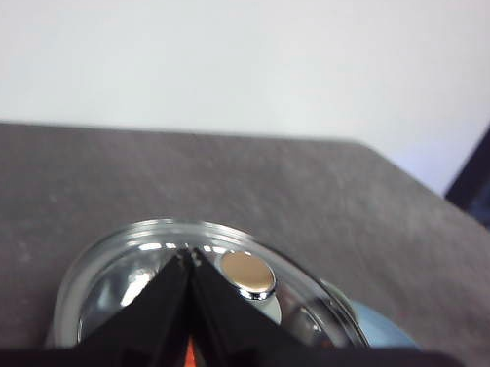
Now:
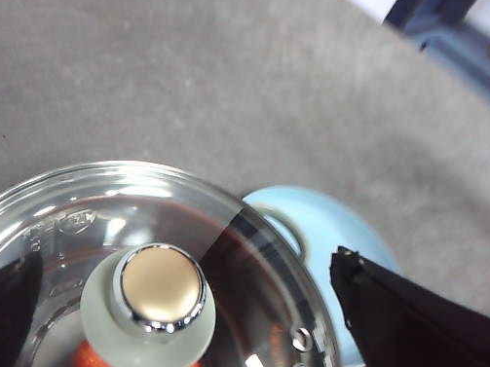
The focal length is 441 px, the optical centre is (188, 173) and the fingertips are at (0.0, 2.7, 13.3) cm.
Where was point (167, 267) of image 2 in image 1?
[249, 264]
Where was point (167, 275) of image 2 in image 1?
[249, 269]
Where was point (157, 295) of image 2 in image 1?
[244, 278]
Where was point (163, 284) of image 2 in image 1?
[247, 273]
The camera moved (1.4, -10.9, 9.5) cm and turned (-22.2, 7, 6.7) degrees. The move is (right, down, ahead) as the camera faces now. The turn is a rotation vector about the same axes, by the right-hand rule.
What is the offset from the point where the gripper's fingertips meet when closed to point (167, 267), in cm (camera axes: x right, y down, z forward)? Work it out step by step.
Same point in image 1: (249, 264)
Lens distortion: small
Without the rotation = (249, 264) rotated by (22.2, -7, -6.7) degrees = (194, 87)
Disparity in y = 87 − 267 = -180 px
Pixels from centre = 87 − 173 = -86 px
Depth = (focal length × move down − pixels from centre × move ahead) / disparity = (441 × (-10.9) − (-86) × 9.5) / (-180) = (-4806.9 − (-817)) / (-180) = -3989.9 / (-180) = 22.2 cm
Right of the camera = (x − centre x) × depth / focal length = (167 − 188) × 22.2 / 441 = -1.1 cm
Down from the camera = (y − centre y) × depth / focal length = (267 − 173) × 22.2 / 441 = 4.7 cm
From the fingertips = (right, down, depth) − fingertips = (-1.1, 4.7, 22.2) − (0.0, 2.7, 13.3) = (-1.1, 2.0, 8.9) cm
Between the fingers? no
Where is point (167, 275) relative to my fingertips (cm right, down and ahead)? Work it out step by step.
Same point in image 1: (249, 269)
Lens distortion: small
Without the rotation = (249, 269) rotated by (22.2, -7, -6.7) degrees = (195, 91)
Disparity in y = 91 − 275 = -184 px
Pixels from centre = 91 − 173 = -82 px
Depth = (focal length × move down − pixels from centre × move ahead) / disparity = (441 × (-10.9) − (-82) × 9.5) / (-184) = (-4806.9 − (-779)) / (-184) = -4027.9 / (-184) = 21.9 cm
Right of the camera = (x − centre x) × depth / focal length = (167 − 188) × 21.9 / 441 = -1.0 cm
Down from the camera = (y − centre y) × depth / focal length = (275 − 173) × 21.9 / 441 = 5.1 cm
From the fingertips = (right, down, depth) − fingertips = (-1.0, 5.1, 21.9) − (0.0, 2.7, 13.3) = (-1.0, 2.4, 8.6) cm
Between the fingers? no
